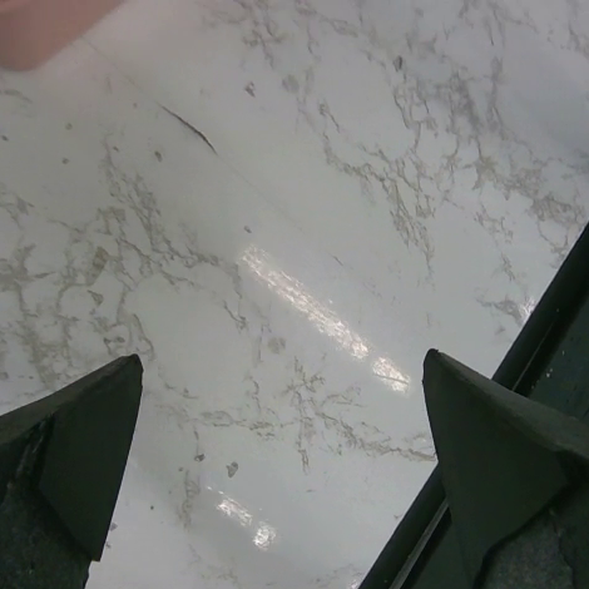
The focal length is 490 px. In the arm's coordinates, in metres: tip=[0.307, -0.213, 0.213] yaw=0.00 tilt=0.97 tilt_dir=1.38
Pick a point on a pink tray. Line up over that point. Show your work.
Pink tray: pixel (18, 34)
Going straight down, the gripper lands at: (205, 347)
Offset right in the image ≈ -0.110 m
Offset up in the image ≈ 0.173 m
Image right, in the arm's axes = (cos(yaw), sin(yaw)) = (cos(0.00), sin(0.00)) = (1.000, 0.000)
Image up, in the arm's axes = (-sin(yaw), cos(yaw)) = (0.000, 1.000)
Move = offset right × image right + offset up × image up = -0.110 × (1.000, 0.000) + 0.173 × (0.000, 1.000) = (-0.110, 0.173) m
Target = tip + move = (0.307, -0.213) + (-0.110, 0.173) = (0.197, -0.040) m
Length of the move = √((-0.110)² + 0.173²) = 0.205 m
Lined up before the move (within 0.02 m)? 0.205 ≥ 0.02, so no
